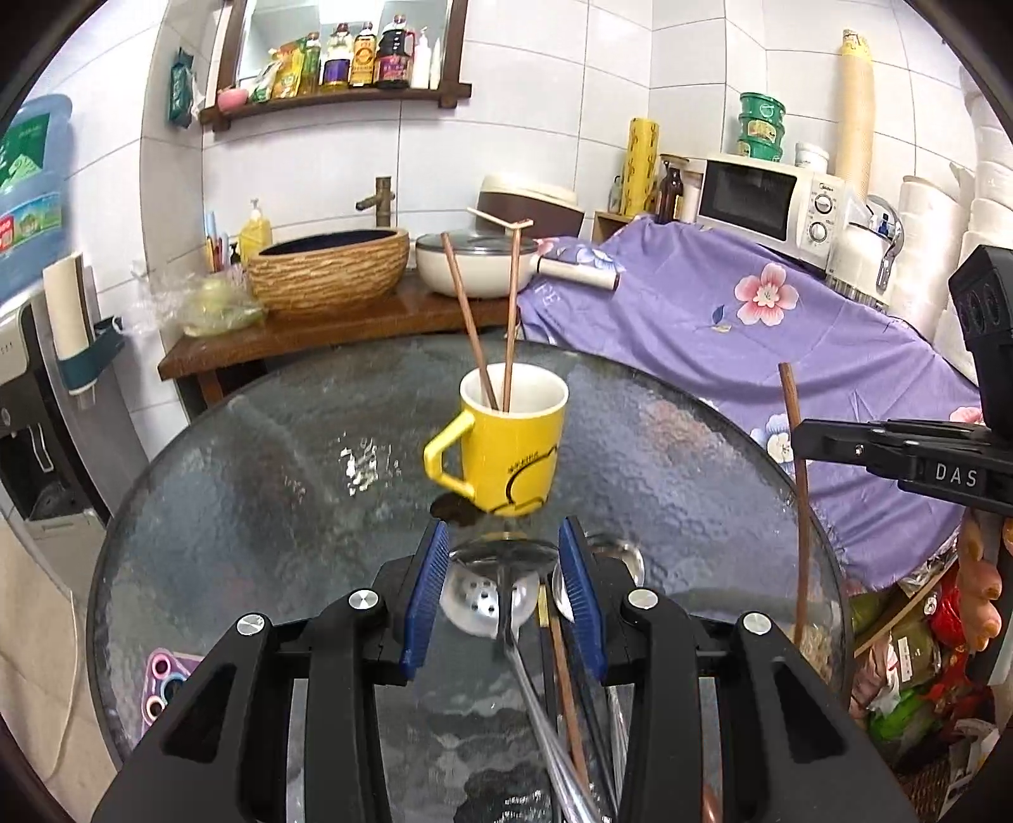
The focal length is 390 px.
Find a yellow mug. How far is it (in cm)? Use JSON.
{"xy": [509, 437], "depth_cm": 27.8}
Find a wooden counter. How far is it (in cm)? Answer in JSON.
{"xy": [304, 336], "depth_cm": 65.5}
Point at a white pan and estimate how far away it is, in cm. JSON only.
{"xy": [475, 266], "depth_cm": 73.9}
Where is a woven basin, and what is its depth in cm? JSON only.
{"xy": [329, 266], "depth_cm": 63.3}
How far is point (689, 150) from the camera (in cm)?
93.5
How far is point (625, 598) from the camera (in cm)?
7.4
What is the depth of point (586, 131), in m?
1.021
